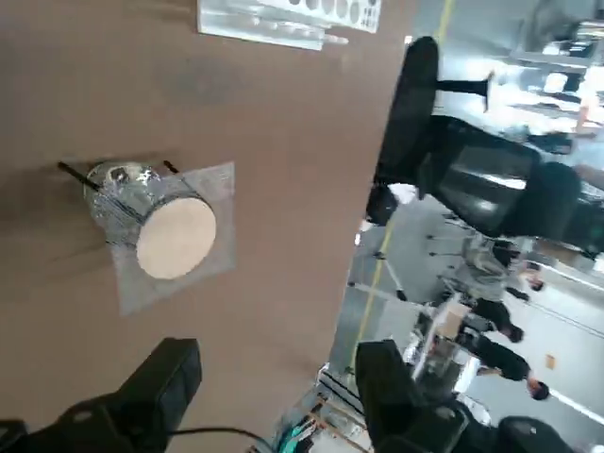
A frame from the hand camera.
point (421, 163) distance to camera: 1321 mm
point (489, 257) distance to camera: 3988 mm
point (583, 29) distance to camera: 5077 mm
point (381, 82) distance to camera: 738 mm
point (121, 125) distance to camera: 386 mm
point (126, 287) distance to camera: 322 mm
